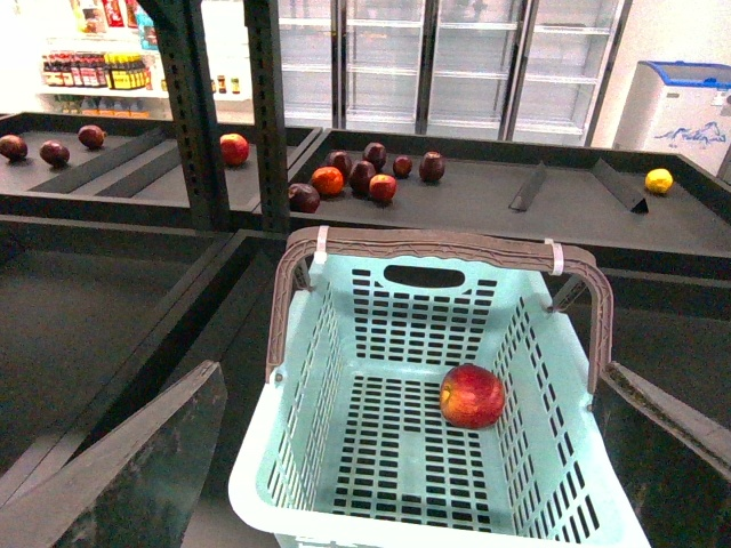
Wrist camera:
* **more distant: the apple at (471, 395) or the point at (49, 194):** The point at (49, 194)
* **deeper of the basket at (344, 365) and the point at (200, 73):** The point at (200, 73)
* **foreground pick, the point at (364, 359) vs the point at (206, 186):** The point at (364, 359)
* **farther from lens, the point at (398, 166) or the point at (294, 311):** The point at (398, 166)
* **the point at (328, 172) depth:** 121.4 cm
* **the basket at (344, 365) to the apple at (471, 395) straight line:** 19.2 cm
